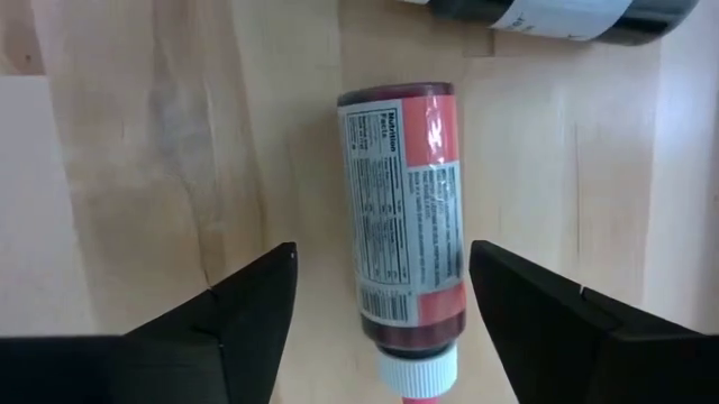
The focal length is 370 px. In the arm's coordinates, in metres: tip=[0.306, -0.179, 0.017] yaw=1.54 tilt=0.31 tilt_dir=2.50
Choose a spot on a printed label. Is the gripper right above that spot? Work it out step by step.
Printed label: at (575, 20)
Spot straight below the gripper: (393, 261)
Gap right in the picture: about 0.061 m
Gap up in the picture: about 0.075 m
Picture right, in the arm's axes = (cos(yaw), sin(yaw)) = (cos(1.54), sin(1.54)) = (0.031, 1.000)
Picture up, in the arm's axes = (-sin(yaw), cos(yaw)) = (-1.000, 0.031)
Move = gap right * picture right + gap up * picture up = 0.061 * (0.031, 1.000) + 0.075 * (-1.000, 0.031) = (-0.073, 0.063) m
Target = tip + move = (0.306, -0.179) + (-0.073, 0.063) = (0.233, -0.116) m
Distance to move = sqrt((-0.073)^2 + 0.063^2) = 0.096 m
Lined up (within 0.02 m)? 0.096 >= 0.02, so no
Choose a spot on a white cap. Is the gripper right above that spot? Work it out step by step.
White cap: at (420, 377)
Spot straight below the gripper: (393, 261)
Gap right in the picture: about 0.007 m
Gap up in the picture: about -0.034 m
Picture right, in the arm's axes = (cos(yaw), sin(yaw)) = (cos(1.54), sin(1.54)) = (0.031, 1.000)
Picture up, in the arm's axes = (-sin(yaw), cos(yaw)) = (-1.000, 0.031)
Move = gap right * picture right + gap up * picture up = 0.007 * (0.031, 1.000) + (-0.034) * (-1.000, 0.031) = (0.034, 0.006) m
Target = tip + move = (0.306, -0.179) + (0.034, 0.006) = (0.340, -0.173) m
Distance to move = sqrt(0.034^2 + 0.006^2) = 0.035 m
Lined up (within 0.02 m)? 0.035 >= 0.02, so no
